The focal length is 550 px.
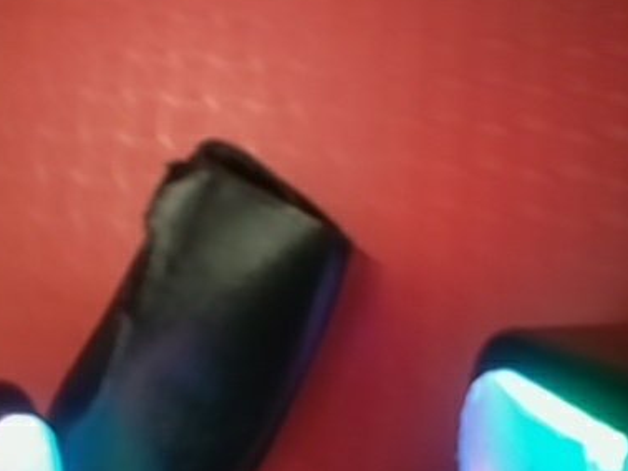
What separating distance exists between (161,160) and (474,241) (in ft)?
0.21

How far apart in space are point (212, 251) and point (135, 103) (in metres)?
0.04

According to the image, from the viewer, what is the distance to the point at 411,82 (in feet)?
0.36

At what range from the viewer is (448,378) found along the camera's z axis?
4.32 inches

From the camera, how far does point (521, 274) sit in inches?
4.38

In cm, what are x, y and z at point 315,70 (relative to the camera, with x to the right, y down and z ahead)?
(0.0, -3.3, 10.8)

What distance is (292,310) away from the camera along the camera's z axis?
95 mm

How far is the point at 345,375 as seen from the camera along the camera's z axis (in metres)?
0.11

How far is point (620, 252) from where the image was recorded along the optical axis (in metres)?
0.11

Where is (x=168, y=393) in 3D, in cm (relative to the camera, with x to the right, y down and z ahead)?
(-2.5, 2.7, 9.3)

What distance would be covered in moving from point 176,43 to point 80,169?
0.103ft

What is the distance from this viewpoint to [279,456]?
10.7 cm

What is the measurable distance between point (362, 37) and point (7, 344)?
0.09m

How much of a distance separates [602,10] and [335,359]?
0.09m

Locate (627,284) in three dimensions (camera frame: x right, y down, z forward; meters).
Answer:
(0.063, 0.010, 0.113)

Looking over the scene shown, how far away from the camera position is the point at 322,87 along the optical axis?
0.11 m

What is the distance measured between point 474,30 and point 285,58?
0.127 feet

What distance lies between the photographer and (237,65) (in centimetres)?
10.7
